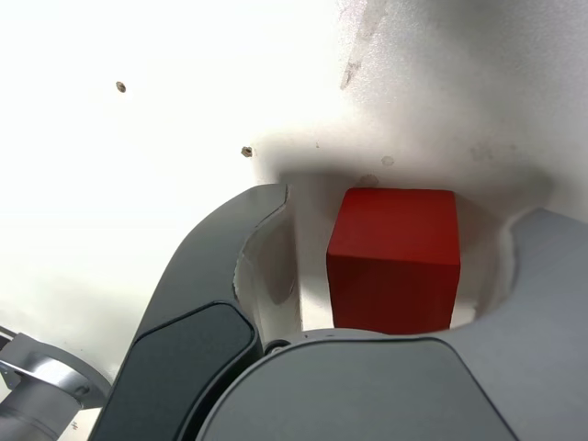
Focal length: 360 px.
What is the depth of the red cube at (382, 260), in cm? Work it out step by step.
Real span ≈ 3.8 cm
Opposite edges: (326, 259), (459, 263)
Span in pixels = √((459 - 326)² + (263 - 259)²) = 133 px
Distance from the camera = focal length × real span / span in pixels = 360 × 3.8 / 133 = 10.3 cm
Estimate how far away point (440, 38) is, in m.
0.103
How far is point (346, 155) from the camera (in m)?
0.134
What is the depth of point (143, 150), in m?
0.163
